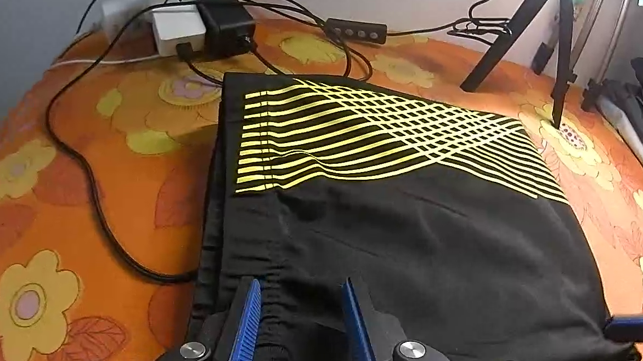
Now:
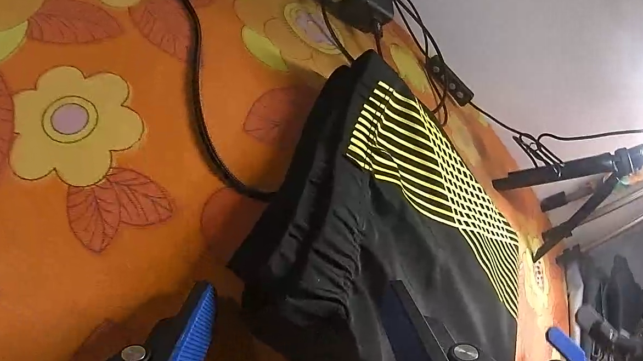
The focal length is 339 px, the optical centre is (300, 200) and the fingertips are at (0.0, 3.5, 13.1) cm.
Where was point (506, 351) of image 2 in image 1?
[573, 246]
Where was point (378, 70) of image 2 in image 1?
[240, 87]
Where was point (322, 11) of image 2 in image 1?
[190, 66]
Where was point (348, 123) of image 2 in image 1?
[229, 158]
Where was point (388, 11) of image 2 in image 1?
[246, 21]
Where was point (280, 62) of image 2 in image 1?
[169, 142]
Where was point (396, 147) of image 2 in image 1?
[305, 138]
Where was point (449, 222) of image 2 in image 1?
[418, 165]
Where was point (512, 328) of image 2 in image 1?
[568, 216]
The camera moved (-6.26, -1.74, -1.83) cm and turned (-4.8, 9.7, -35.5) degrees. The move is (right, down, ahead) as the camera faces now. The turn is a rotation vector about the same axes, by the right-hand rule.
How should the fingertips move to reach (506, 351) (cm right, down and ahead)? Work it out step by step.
Match in image 1: (573, 246)
Lens distortion: too large to triangulate
Depth ≈ 21.5 cm
Right of the camera ≈ 16.6 cm
Down from the camera ≈ 12.1 cm
Offset = (right, down, depth) - fingertips = (16.6, 12.1, 21.5) - (0.0, 3.5, 13.1) = (16.6, 8.6, 8.4) cm
Would the fingertips close on that exact spot? no
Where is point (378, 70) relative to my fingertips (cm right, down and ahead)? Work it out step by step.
Match in image 1: (240, 87)
Lens distortion: small
Without the rotation = (240, 87) rotated by (4.8, -9.7, 35.5) degrees = (271, 20)
Shift in x = 271 - 378 = -107 px
Pixels from centre = 271 - 300 = -29 px
Depth = (focal length · move right - pixels from centre · move ahead) / shift = (339 · (-6.26) - (-29) · (-1.83)) / (-107) = (-2122.14 - 53.07) / (-107) = -2175.21 / (-107) = 20.3 cm
Right of the camera ≈ 5.0 cm
Down from the camera ≈ -8.4 cm
Offset = (right, down, depth) - fingertips = (5.0, -8.4, 20.3) - (0.0, 3.5, 13.1) = (5.0, -11.9, 7.2) cm
Would the fingertips close on that exact spot? no
